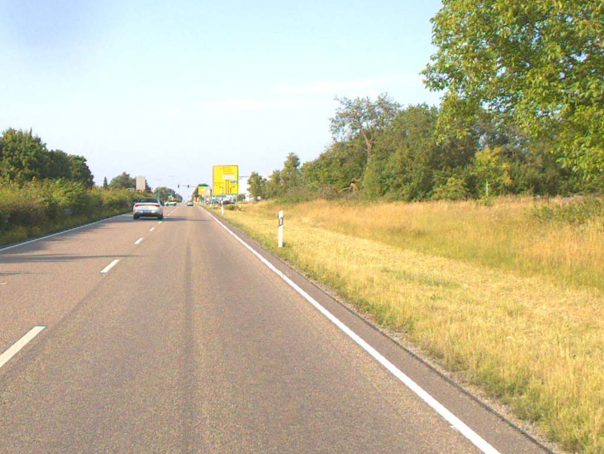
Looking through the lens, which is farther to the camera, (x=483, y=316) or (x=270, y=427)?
(x=483, y=316)

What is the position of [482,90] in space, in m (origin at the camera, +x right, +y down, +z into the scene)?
(5.19, -3.77, 28.26)

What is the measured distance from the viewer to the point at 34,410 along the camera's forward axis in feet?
22.5

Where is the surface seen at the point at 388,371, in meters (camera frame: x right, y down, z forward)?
(0.77, 1.23, 8.78)

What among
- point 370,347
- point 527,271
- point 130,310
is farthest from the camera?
point 527,271

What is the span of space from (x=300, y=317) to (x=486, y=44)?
14.5m

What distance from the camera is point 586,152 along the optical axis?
23616mm

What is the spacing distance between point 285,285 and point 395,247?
12807mm

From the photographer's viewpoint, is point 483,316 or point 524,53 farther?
point 524,53

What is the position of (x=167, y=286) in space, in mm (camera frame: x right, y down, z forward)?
(-2341, 984, 16575)

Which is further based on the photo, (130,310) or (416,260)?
(416,260)

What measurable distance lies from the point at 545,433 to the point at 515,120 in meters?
22.7

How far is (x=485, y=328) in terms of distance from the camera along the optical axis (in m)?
11.3

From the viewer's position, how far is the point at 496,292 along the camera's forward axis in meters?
16.9

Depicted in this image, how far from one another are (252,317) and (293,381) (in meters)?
4.48

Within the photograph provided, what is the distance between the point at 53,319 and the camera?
11.8 m

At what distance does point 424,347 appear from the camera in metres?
10.5

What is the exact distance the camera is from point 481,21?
88.4 ft

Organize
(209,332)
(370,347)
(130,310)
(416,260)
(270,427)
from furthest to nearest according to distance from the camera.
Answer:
(416,260)
(130,310)
(209,332)
(370,347)
(270,427)

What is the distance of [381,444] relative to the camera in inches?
243

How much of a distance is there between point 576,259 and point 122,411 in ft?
46.2

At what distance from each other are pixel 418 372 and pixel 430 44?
1736 cm

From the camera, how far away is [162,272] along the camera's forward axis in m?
19.2
